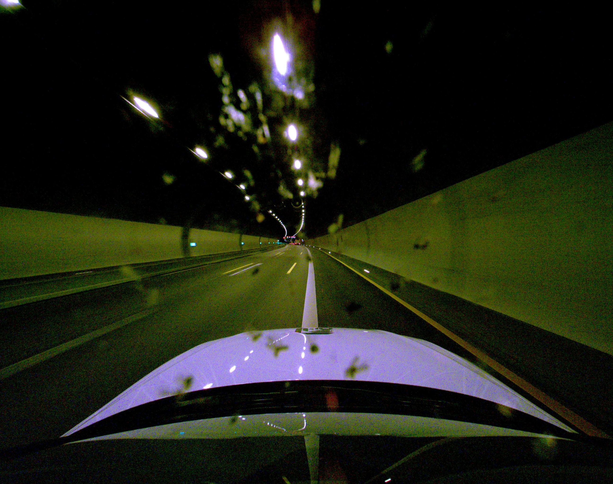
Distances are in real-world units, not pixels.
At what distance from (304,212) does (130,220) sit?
108 feet

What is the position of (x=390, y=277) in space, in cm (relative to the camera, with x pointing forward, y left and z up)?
(902, -312, -144)

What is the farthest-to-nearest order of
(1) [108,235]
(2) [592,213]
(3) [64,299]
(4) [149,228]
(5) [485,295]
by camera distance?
(4) [149,228] > (1) [108,235] > (3) [64,299] > (5) [485,295] > (2) [592,213]

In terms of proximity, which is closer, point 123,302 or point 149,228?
point 123,302

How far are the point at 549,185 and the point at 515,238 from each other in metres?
1.17

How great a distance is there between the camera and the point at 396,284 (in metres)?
7.52

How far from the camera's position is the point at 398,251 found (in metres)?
10.8

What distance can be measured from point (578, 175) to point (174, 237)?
24635 mm

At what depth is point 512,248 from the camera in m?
4.67

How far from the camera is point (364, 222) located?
55.3 feet

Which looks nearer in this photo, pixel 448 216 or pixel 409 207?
pixel 448 216

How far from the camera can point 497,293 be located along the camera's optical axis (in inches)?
192

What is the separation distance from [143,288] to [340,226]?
72.2 ft

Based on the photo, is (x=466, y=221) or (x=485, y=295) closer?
(x=485, y=295)

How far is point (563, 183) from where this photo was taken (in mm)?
3605

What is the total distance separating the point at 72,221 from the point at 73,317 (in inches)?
418

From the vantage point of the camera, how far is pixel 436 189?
6948mm

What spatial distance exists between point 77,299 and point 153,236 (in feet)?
44.0

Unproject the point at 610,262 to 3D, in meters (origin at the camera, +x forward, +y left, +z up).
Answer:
(3.11, -4.07, -0.30)

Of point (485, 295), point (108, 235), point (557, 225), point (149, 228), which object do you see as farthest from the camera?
point (149, 228)

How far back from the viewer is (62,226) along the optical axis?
38.4 ft

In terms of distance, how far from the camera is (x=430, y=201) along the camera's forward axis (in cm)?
751

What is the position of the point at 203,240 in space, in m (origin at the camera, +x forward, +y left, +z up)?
(27.60, 12.85, 0.01)
